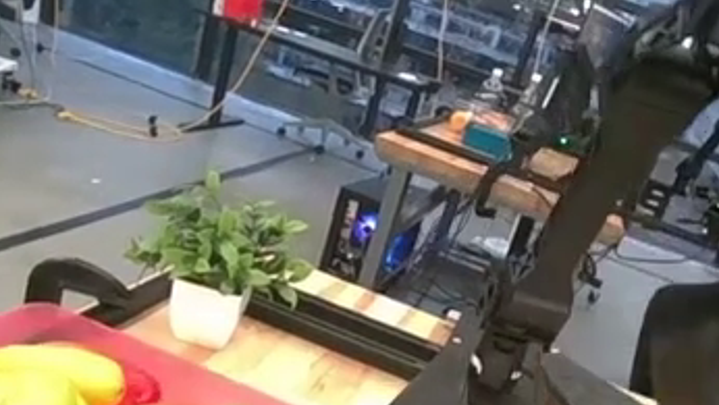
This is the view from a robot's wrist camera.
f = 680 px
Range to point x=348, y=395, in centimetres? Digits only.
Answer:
66.5
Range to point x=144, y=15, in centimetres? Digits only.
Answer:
522.0
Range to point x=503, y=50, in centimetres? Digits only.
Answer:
444.3
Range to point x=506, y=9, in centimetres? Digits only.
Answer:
440.5
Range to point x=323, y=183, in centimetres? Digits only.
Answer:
429.0
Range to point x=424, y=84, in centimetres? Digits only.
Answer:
424.3
